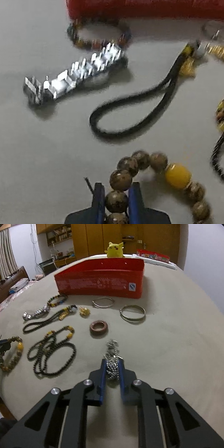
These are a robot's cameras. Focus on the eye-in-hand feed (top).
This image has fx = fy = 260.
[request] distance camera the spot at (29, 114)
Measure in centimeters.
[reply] 18.0 cm
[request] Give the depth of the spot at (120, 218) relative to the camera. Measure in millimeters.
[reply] 107 mm
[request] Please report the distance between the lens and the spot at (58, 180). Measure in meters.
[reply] 0.148 m
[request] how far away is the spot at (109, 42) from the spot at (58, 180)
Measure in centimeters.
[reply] 14.0 cm
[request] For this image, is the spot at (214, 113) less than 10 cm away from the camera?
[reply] no
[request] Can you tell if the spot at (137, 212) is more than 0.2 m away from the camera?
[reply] no
